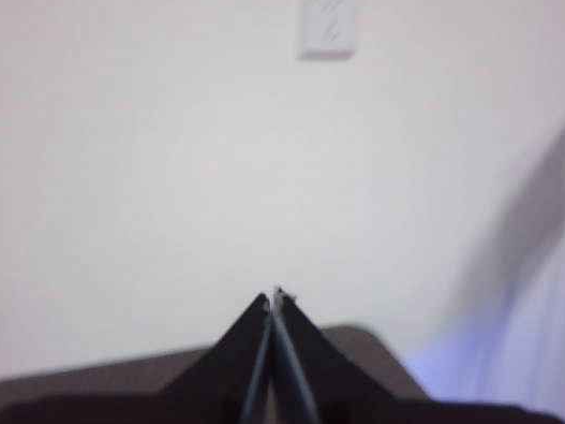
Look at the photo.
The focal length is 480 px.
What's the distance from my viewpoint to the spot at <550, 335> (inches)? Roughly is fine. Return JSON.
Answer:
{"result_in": 40}
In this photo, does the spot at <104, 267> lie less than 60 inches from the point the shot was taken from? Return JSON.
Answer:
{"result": true}
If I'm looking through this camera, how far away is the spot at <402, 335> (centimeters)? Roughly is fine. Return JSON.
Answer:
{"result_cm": 92}
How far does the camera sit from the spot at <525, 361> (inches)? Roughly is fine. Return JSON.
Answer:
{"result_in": 41}
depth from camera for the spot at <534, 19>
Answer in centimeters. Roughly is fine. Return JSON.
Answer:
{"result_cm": 83}
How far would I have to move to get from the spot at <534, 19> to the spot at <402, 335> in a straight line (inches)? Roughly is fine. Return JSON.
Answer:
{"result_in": 24}
